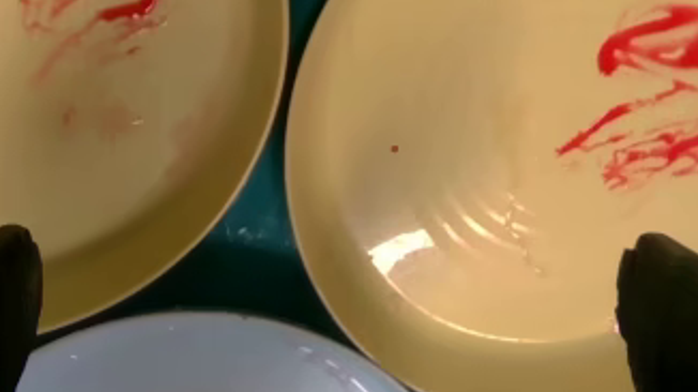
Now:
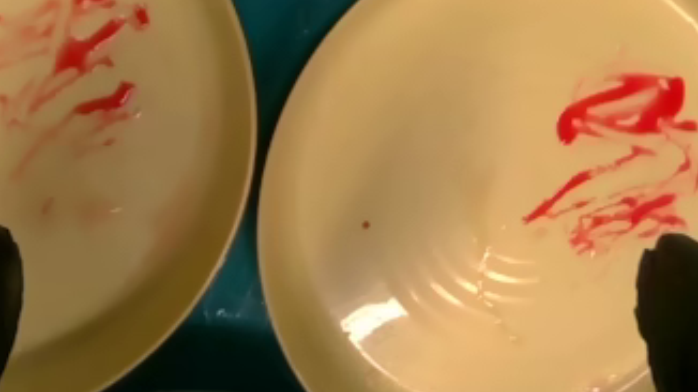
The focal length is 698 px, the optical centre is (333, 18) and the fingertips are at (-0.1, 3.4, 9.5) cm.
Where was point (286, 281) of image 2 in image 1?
[313, 205]
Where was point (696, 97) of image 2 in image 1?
out of view
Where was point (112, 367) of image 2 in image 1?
[134, 278]
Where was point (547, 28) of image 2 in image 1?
out of view
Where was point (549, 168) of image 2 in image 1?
[587, 99]
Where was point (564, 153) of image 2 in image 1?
[603, 84]
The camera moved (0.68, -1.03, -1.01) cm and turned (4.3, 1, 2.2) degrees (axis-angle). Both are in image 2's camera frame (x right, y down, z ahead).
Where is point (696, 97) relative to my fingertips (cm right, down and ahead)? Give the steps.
Match in image 1: out of view, so can't triangulate
Depth by eye ≈ 23.7 cm
Right of the camera = (x − centre x) × depth ÷ focal length = (696 − 333) × 23.7 ÷ 698 = 12.3 cm
Down from the camera = (y − centre y) × depth ÷ focal length = (97 − 18) × 23.7 ÷ 698 = 2.7 cm
Offset = (right, down, depth) − fingertips = (12.3, 2.7, 23.7) − (-0.1, 3.4, 9.5) = (12.4, -0.7, 14.2) cm
Between the fingers? no
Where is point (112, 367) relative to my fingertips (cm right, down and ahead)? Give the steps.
Match in image 1: (134, 278)
Lens distortion: small, but the point shifts too little to triangulate reliably
Depth by eye ≈ 20.3 cm
Right of the camera = (x − centre x) × depth ÷ focal length = (112 − 333) × 20.3 ÷ 698 = -6.4 cm
Down from the camera = (y − centre y) × depth ÷ focal length = (367 − 18) × 20.3 ÷ 698 = 10.2 cm
Offset = (right, down, depth) − fingertips = (-6.4, 10.2, 20.3) − (-0.1, 3.4, 9.5) = (-6.3, 6.8, 10.8) cm
Between the fingers? no
